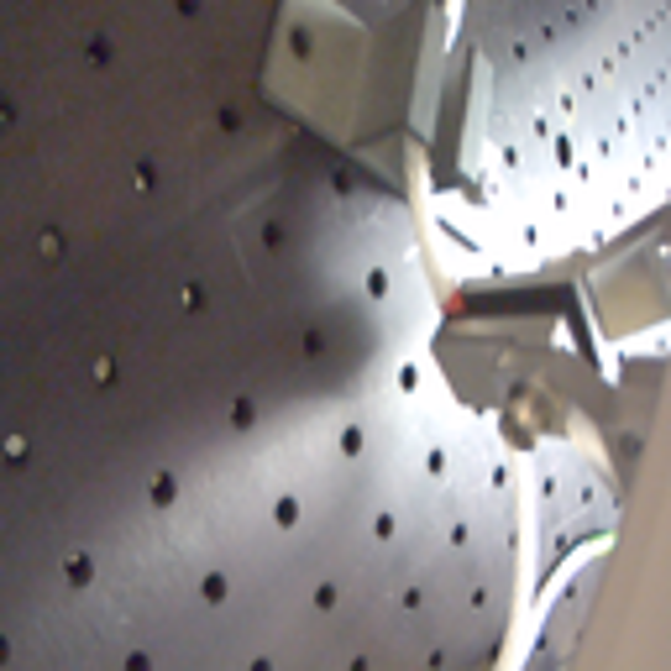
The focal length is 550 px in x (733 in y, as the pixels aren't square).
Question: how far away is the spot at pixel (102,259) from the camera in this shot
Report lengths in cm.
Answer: 11.4

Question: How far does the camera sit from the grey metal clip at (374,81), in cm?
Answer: 14.3

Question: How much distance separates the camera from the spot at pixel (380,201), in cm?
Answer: 15.8

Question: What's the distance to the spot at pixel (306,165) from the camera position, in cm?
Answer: 14.4

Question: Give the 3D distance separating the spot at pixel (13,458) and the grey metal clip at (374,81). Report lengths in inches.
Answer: 4.6

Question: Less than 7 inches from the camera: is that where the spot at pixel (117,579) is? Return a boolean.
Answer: True

